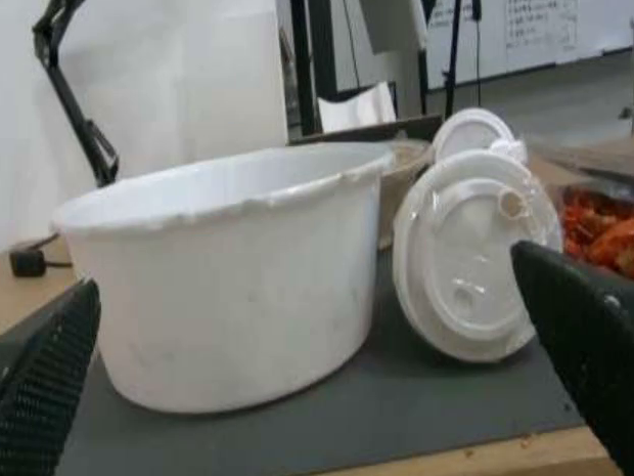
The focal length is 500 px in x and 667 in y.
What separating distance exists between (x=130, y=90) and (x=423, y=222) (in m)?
0.656

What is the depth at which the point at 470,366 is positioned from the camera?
0.283 metres

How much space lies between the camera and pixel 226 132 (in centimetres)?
79.0

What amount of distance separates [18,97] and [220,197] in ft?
1.788

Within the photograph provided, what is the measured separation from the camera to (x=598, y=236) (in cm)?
37.9

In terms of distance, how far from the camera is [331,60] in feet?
3.111

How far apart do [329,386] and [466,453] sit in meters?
0.081

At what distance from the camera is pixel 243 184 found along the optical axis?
17.58 inches

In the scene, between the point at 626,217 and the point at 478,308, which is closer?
the point at 478,308

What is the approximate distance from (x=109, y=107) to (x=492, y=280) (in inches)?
27.60

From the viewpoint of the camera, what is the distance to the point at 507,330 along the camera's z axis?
0.273 m

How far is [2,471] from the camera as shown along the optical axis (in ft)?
0.255

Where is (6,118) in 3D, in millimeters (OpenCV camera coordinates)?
(-518, -150, 779)

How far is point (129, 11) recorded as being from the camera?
0.771 metres

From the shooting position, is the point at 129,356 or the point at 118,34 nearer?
the point at 129,356

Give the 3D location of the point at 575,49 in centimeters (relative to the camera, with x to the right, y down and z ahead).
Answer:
(133.1, -73.2, 272.8)

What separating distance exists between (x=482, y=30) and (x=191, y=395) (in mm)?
2688

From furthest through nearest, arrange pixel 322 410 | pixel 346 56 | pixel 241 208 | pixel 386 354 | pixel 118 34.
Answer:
pixel 346 56 > pixel 118 34 > pixel 386 354 > pixel 322 410 > pixel 241 208

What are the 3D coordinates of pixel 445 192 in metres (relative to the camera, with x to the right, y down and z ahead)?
(0.068, -0.018, 0.275)

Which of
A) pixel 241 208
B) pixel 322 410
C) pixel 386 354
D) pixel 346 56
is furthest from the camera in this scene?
pixel 346 56

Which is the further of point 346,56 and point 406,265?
point 346,56

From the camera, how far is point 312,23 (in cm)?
94.0

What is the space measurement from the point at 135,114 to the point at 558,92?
2847 millimetres
